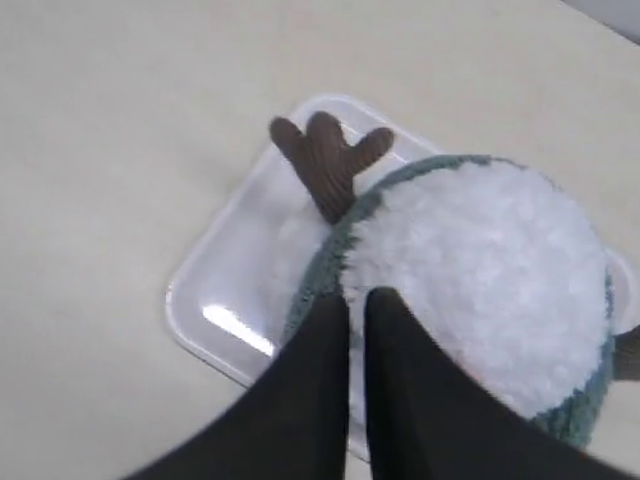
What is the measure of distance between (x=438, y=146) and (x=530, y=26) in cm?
13.4

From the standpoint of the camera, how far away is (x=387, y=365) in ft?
0.292

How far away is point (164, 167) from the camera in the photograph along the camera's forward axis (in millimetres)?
412

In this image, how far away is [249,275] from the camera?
39.7 cm

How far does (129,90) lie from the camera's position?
0.425 m

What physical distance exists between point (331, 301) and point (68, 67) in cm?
37.9

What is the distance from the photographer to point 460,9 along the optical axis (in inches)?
18.74

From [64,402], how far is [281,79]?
246 mm

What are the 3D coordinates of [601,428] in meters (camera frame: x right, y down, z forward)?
(0.174, 0.116, 0.400)

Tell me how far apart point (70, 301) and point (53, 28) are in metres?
0.192

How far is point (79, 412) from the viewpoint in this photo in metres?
0.366

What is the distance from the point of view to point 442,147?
440 mm

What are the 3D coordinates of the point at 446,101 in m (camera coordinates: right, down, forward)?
(0.092, -0.101, 0.451)

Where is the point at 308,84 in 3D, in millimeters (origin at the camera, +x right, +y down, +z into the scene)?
(-8, -111, 442)

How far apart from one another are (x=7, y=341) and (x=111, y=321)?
0.187 feet

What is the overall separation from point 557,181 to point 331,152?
9.06 inches

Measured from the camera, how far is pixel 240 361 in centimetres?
38.3

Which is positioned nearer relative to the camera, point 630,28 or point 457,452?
point 457,452

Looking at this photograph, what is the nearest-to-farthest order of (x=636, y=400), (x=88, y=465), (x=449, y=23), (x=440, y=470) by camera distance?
(x=440, y=470) → (x=88, y=465) → (x=636, y=400) → (x=449, y=23)

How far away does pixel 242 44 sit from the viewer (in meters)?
0.445

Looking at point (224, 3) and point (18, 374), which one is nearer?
point (18, 374)

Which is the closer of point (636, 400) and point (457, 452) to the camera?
point (457, 452)

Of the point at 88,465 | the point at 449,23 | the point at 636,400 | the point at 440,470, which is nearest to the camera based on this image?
the point at 440,470
